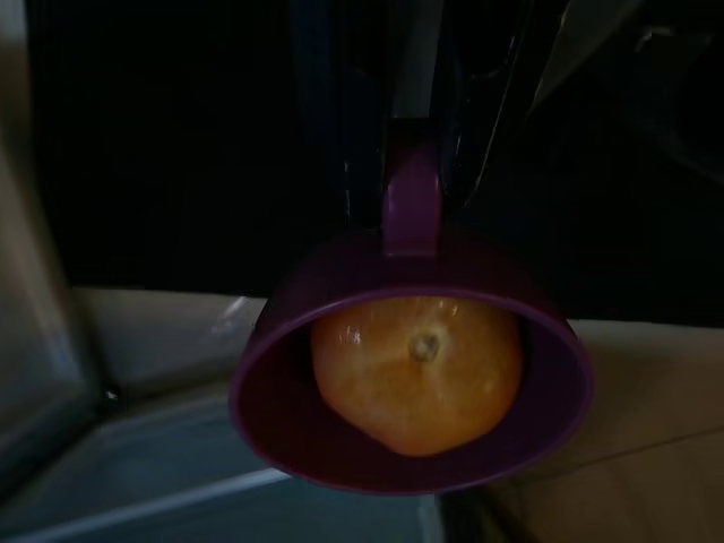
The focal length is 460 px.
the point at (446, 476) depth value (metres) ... 0.148
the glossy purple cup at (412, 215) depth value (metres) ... 0.087
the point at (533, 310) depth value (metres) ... 0.082
